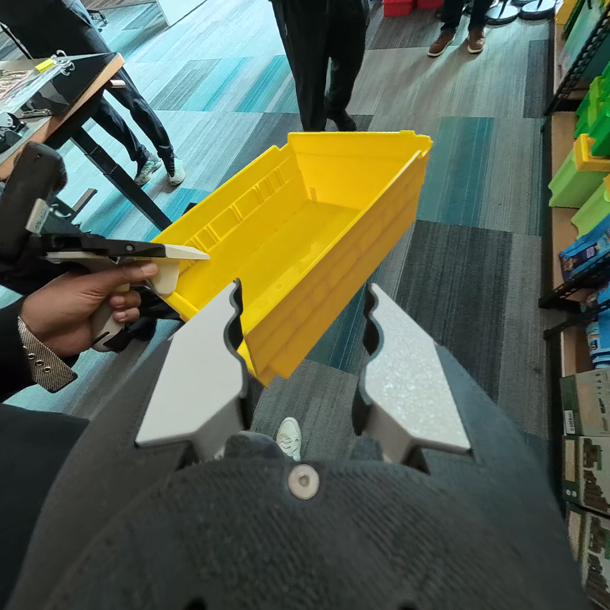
Query: Camera-to-surface at <518, 218> range, in centimeters? Digits only.
Result: 130.8
Query: What's the depth of the surface at <362, 366> in this frame, in centimeters? Digits only.
Result: 114.2
Query: Looking at this photo, what's the depth of the surface at <92, 252>, in centimeters? Digits only.
Result: 24.4
Query: Camera distance of the surface at <234, 84>, in centimeters? Digits only.
Result: 244.5
